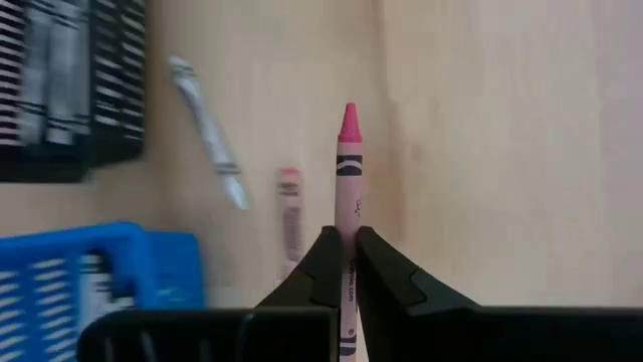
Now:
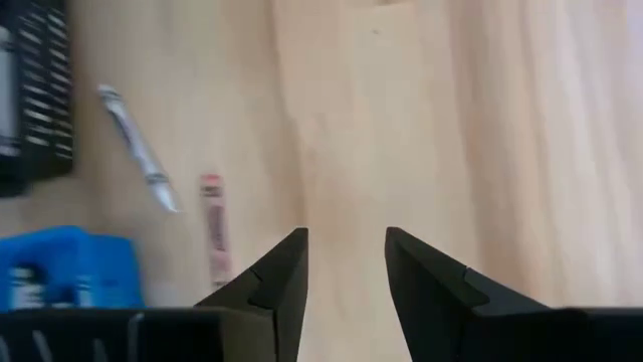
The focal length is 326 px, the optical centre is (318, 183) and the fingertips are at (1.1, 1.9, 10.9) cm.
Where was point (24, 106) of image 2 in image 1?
[96, 81]
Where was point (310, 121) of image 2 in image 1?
[415, 106]
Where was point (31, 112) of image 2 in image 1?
[103, 88]
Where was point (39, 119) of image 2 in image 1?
[111, 96]
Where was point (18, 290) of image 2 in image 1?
[83, 284]
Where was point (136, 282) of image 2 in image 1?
[197, 283]
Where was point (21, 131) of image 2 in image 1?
[91, 109]
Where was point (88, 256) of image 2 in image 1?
[144, 257]
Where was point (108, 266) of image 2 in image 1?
[165, 267]
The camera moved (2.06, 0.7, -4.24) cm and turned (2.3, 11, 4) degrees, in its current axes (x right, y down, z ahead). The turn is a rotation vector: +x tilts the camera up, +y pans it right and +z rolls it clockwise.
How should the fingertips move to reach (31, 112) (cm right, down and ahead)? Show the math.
Match in image 1: (103, 88)
Lens distortion: small
With the camera's turn undone = (103, 88) rotated by (-2.3, -11, -4) degrees = (-5, 107)
Disparity in x = -5 - 31 = -36 px
Pixels from centre = -5 - 318 = -323 px
Depth = (focal length * move right - pixels from centre * move ahead) / disparity = (326 * 2.06 - (-323) * (-4.24)) / (-36) = (671.56 - 1369.52) / (-36) = -697.96 / (-36) = 19.4 cm
Right of the camera ~ -17.3 cm
Down from the camera ~ -4.3 cm
Offset = (right, down, depth) - fingertips = (-17.3, -4.3, 19.4) - (1.1, 1.9, 10.9) = (-18.4, -6.2, 8.5) cm
Between the fingers? no
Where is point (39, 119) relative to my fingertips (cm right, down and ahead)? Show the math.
Match in image 1: (111, 96)
Lens distortion: small
With the camera's turn undone = (111, 96) rotated by (-2.3, -11, -4) degrees = (6, 116)
Disparity in x = 6 - 39 = -33 px
Pixels from centre = 6 - 318 = -312 px
Depth = (focal length * move right - pixels from centre * move ahead) / disparity = (326 * 2.06 - (-312) * (-4.24)) / (-33) = (671.56 - 1322.88) / (-33) = -651.32 / (-33) = 19.7 cm
Right of the camera ~ -17.1 cm
Down from the camera ~ -4.0 cm
Offset = (right, down, depth) - fingertips = (-17.1, -4.0, 19.7) - (1.1, 1.9, 10.9) = (-18.2, -5.9, 8.8) cm
Between the fingers? no
